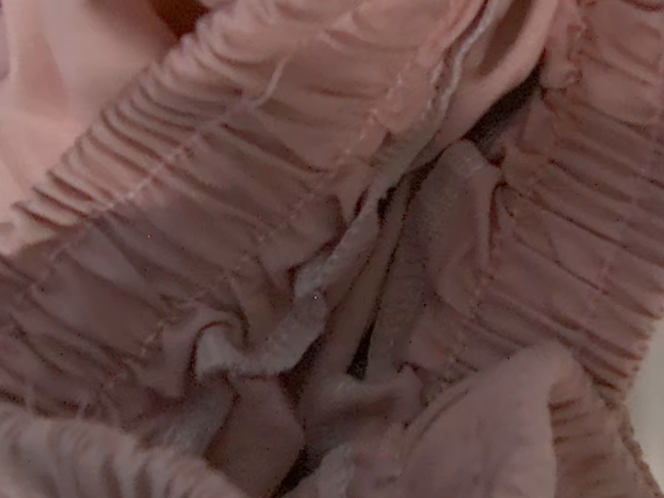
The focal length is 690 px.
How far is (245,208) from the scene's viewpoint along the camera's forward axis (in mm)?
103

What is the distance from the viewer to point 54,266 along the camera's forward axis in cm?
10.7

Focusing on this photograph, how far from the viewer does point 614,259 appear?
9.8cm

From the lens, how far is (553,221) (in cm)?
10.2

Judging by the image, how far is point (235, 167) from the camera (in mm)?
101

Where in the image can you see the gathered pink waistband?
(353, 137)
